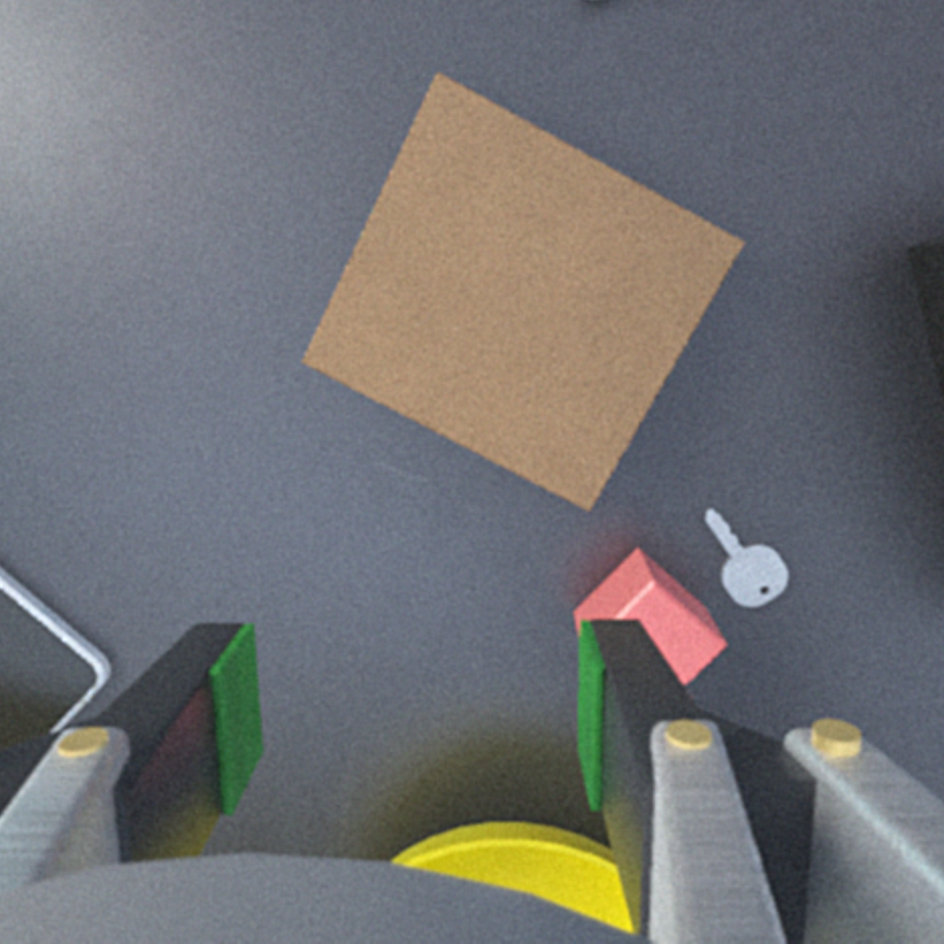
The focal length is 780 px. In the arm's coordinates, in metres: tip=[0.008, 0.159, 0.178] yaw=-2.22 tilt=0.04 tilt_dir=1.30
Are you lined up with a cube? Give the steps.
Cube: at (657, 613)
Where the gripper would land: (475, 447)
Gap right in the image ≈ 0.068 m
Gap up in the image ≈ -0.060 m
Image right, in the arm's axes = (cos(yaw), sin(yaw)) = (cos(-2.22), sin(-2.22)) = (-0.605, -0.797)
Image up, in the arm's axes = (-sin(yaw), cos(yaw)) = (0.797, -0.605)
Move = gap right × image right + gap up × image up = 0.068 × (-0.605, -0.797) + (-0.060) × (0.797, -0.605) = (-0.089, -0.018) m
New position = tip + move = (0.008, 0.159) + (-0.089, -0.018) = (-0.081, 0.141) m
Distance to move = √((-0.089)² + (-0.018)²) = 0.091 m
Lined up (within 0.02 m)? 0.091 ≥ 0.02, so no
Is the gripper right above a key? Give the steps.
Key: at (748, 567)
Where the gripper would land: (475, 447)
Gap right in the image ≈ 0.112 m
Gap up in the image ≈ -0.055 m
Image right, in the arm's axes = (cos(yaw), sin(yaw)) = (cos(-2.22), sin(-2.22)) = (-0.605, -0.797)
Image up, in the arm's axes = (-sin(yaw), cos(yaw)) = (0.797, -0.605)
Move = gap right × image right + gap up × image up = 0.112 × (-0.605, -0.797) + (-0.055) × (0.797, -0.605) = (-0.112, -0.056) m
New position = tip + move = (0.008, 0.159) + (-0.112, -0.056) = (-0.104, 0.103) m
Distance to move = √((-0.112)² + (-0.056)²) = 0.125 m
Lined up (within 0.02 m)? 0.125 ≥ 0.02, so no
